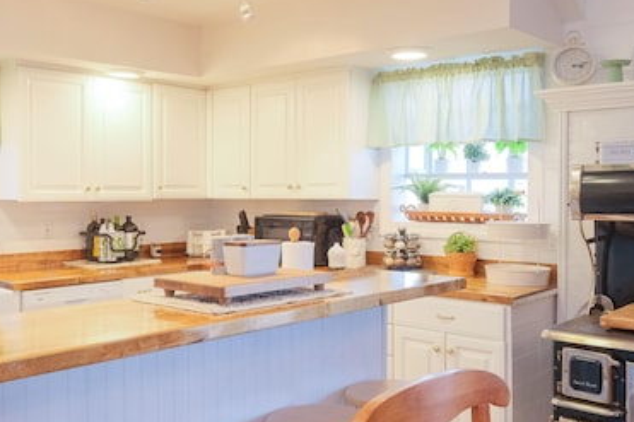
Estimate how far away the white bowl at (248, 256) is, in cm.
198.7
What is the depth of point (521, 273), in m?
3.508
